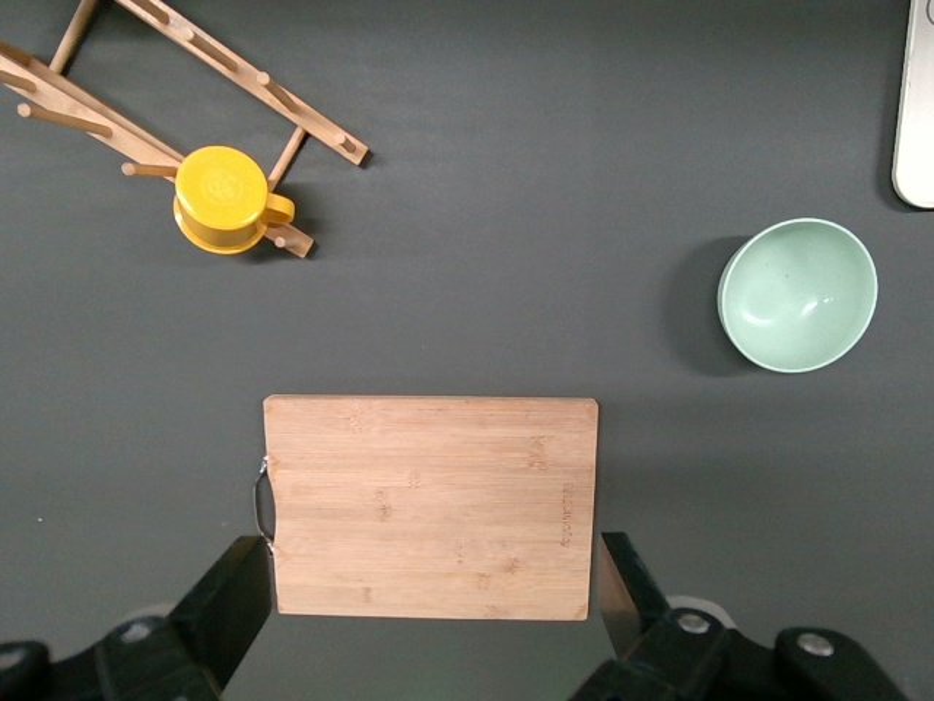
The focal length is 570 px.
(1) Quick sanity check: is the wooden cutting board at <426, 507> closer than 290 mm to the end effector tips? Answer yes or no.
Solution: no
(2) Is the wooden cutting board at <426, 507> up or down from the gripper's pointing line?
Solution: down
